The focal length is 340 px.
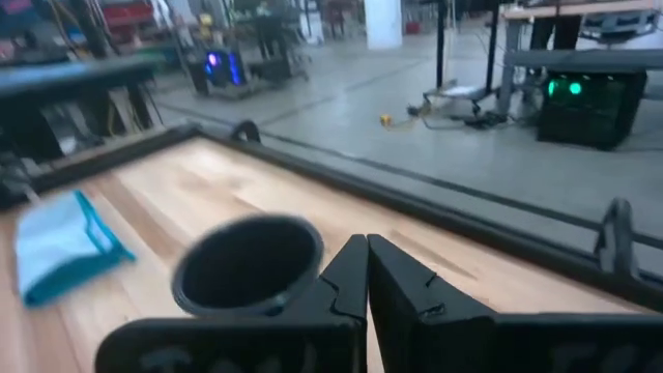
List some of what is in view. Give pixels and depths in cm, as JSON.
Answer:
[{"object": "blue cloth", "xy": [63, 244], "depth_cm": 41.1}]

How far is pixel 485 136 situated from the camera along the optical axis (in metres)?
2.665

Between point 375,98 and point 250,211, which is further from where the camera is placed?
point 375,98

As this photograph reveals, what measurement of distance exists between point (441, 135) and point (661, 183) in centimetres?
139.3

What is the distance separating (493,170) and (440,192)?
437 millimetres

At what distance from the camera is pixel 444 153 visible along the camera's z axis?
249.5 cm

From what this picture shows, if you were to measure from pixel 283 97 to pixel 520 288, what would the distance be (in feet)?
14.677

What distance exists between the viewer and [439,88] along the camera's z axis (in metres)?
3.520

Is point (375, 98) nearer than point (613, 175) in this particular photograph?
No

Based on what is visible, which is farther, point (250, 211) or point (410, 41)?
point (410, 41)

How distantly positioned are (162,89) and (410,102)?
14.187ft

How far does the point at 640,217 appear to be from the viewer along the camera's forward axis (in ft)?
5.251

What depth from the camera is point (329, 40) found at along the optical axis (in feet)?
18.398

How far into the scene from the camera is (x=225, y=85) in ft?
15.514

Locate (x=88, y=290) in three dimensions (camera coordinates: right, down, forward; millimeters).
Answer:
(-258, 109, 351)

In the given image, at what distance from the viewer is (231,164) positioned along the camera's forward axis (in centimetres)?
59.8

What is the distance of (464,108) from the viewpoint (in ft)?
10.660

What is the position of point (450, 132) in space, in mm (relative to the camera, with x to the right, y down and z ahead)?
(1000, -476, 2845)
